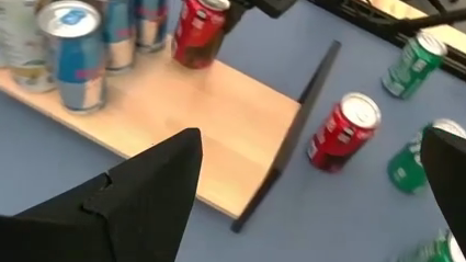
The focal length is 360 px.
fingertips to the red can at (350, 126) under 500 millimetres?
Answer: yes
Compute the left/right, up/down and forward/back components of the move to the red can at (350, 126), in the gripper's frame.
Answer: right by 78 millimetres, down by 150 millimetres, forward by 306 millimetres
